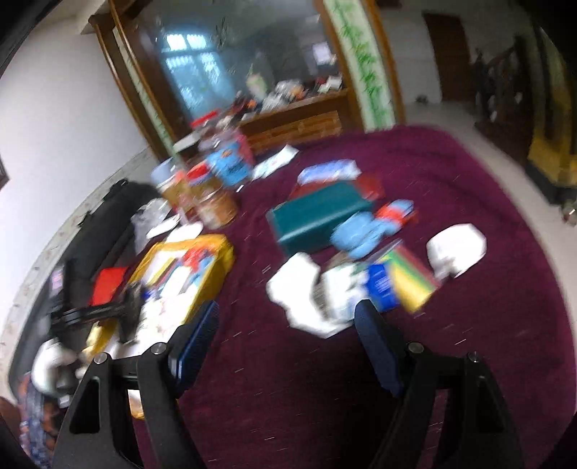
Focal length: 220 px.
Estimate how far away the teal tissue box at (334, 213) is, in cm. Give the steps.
Actual size ~ 14.1 cm
Opposite edges: (274, 236), (368, 201)
Apparent size = sqrt((368 - 274)**2 + (236 - 201)**2) = 100 px
Depth = focal length * actual size / apparent size = 220 * 14.1 / 100 = 31.0 cm
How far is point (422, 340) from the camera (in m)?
0.18
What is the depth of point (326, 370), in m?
0.20
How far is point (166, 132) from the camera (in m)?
1.41
